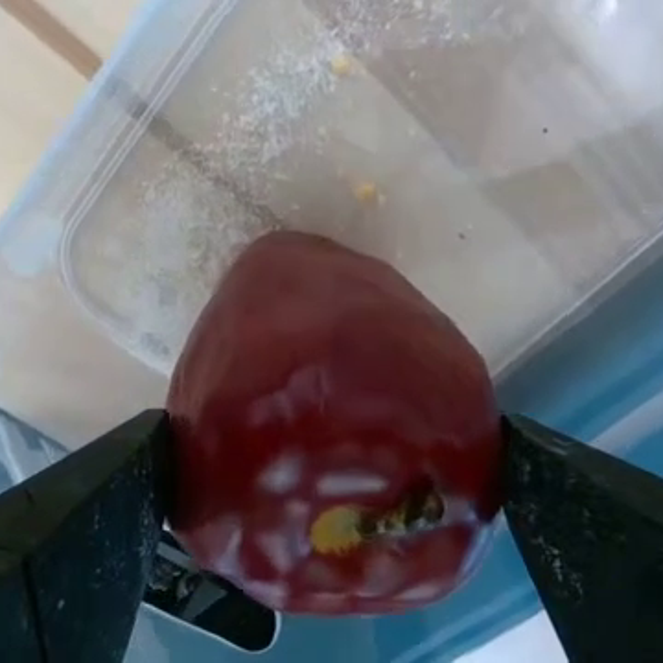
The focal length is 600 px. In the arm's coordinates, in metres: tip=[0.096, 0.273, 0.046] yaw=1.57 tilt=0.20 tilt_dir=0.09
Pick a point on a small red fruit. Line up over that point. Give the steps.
Small red fruit: pixel (332, 424)
Spot straight below the gripper: (340, 437)
Offset right in the picture ~ -0.004 m
Offset up in the picture ~ 0.018 m
Picture right, in the arm's axes = (cos(yaw), sin(yaw)) = (cos(1.57), sin(1.57)) = (0.001, 1.000)
Picture up, in the arm's axes = (-sin(yaw), cos(yaw)) = (-1.000, 0.001)
Move = offset right * picture right + offset up * picture up = -0.004 * (0.001, 1.000) + 0.018 * (-1.000, 0.001) = (-0.018, -0.004) m
New position = tip + move = (0.096, 0.273) + (-0.018, -0.004) = (0.078, 0.269) m
Length of the move = sqrt((-0.018)**2 + (-0.004)**2) = 0.018 m
Already lined up (within 0.02 m)? 0.018 < 0.02, so yes
